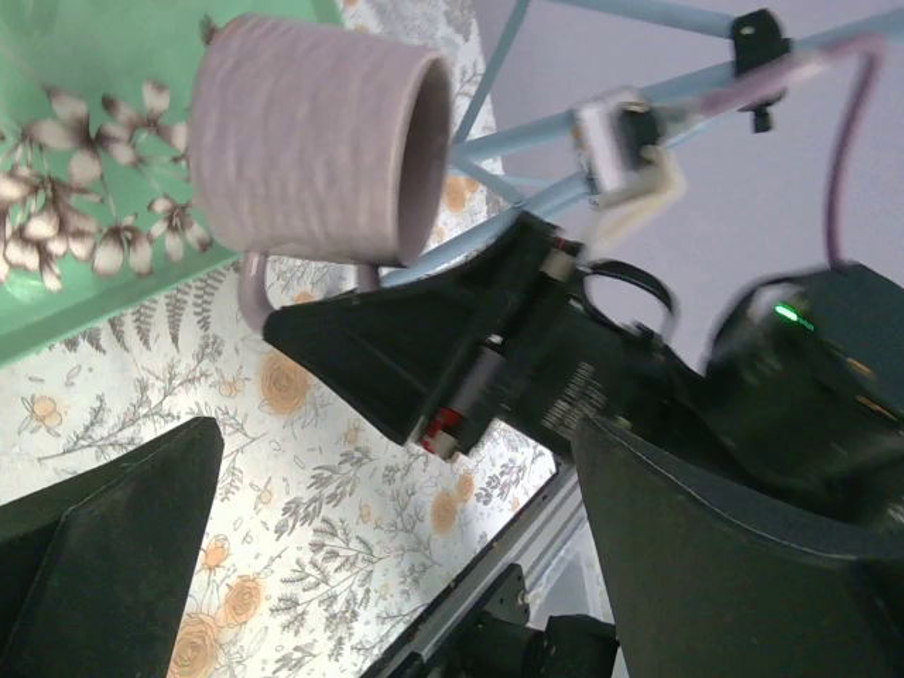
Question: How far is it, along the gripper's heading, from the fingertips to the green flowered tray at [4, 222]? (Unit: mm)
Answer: 143

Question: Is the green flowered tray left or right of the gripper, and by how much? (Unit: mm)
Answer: left 188

